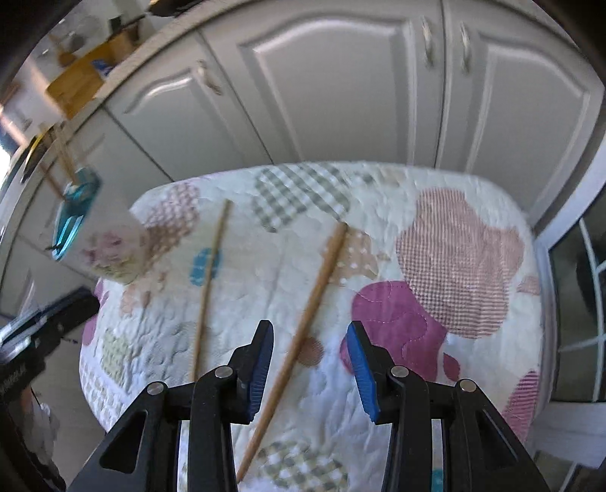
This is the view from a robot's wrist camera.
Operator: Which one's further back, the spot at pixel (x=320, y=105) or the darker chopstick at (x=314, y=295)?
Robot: spot at pixel (x=320, y=105)
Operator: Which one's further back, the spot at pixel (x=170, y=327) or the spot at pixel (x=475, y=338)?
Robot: spot at pixel (x=170, y=327)
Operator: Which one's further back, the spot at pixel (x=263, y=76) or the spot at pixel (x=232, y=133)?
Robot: spot at pixel (x=232, y=133)
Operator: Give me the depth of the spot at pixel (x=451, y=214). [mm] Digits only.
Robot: 169
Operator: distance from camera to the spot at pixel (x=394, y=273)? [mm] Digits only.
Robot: 167
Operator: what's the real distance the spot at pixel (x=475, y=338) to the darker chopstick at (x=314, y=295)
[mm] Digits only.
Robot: 126
